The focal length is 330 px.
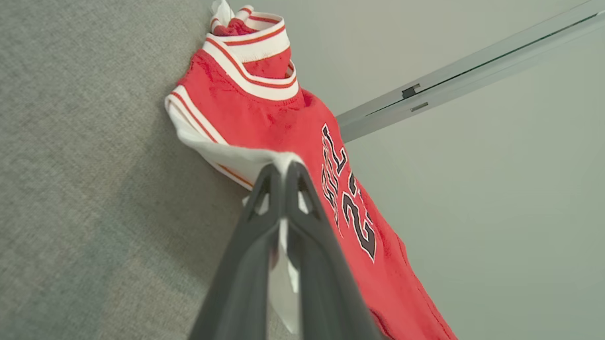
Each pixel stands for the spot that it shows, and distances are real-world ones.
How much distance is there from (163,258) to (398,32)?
0.566 meters

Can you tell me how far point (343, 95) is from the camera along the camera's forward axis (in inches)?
25.95

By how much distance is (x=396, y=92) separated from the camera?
25.68 inches

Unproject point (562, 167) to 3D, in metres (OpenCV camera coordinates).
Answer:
(0.555, -0.007, 0.725)

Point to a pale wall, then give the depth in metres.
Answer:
[545,204], 0.790 metres

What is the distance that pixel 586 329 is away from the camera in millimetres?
1073

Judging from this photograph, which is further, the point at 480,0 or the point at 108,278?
the point at 480,0

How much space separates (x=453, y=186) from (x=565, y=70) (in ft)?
1.023

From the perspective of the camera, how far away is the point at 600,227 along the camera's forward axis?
81.3cm

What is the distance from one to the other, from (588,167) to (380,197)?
1.426 ft

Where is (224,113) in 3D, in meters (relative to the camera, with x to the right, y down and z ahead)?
(-0.052, -0.038, 0.211)

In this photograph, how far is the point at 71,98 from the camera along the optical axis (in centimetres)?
12.9

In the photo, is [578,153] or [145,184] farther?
[578,153]

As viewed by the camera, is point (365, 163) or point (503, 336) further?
point (503, 336)

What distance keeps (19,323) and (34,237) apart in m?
0.027

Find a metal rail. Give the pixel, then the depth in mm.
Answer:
(512,49), 585 mm

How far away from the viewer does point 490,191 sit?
0.784 meters

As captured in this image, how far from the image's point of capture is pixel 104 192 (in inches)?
5.04

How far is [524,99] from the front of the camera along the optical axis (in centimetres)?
64.2
